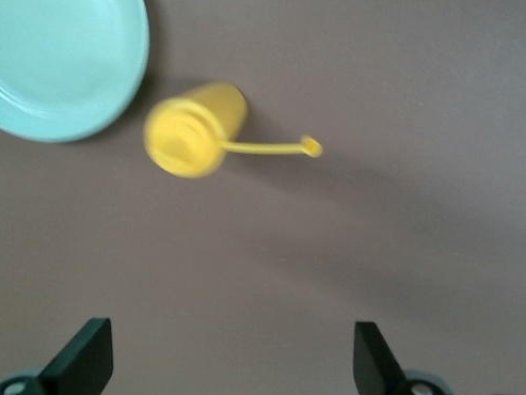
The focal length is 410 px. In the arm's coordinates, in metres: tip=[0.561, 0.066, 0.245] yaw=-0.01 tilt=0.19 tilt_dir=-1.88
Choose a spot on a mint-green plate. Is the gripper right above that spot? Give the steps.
Mint-green plate: pixel (34, 17)
Going straight down, the gripper lands at: (264, 167)
Offset right in the image ≈ -0.201 m
Offset up in the image ≈ 0.140 m
Image right, in the arm's axes = (cos(yaw), sin(yaw)) = (cos(-0.01), sin(-0.01)) = (1.000, -0.010)
Image up, in the arm's axes = (-sin(yaw), cos(yaw)) = (0.010, 1.000)
Move = offset right × image right + offset up × image up = -0.201 × (1.000, -0.010) + 0.140 × (0.010, 1.000) = (-0.200, 0.142) m
Goal = tip + move = (0.561, 0.066) + (-0.200, 0.142) = (0.361, 0.208) m
Distance to move = √((-0.200)² + 0.142²) = 0.245 m
Lined up (within 0.02 m)? 0.245 ≥ 0.02, so no
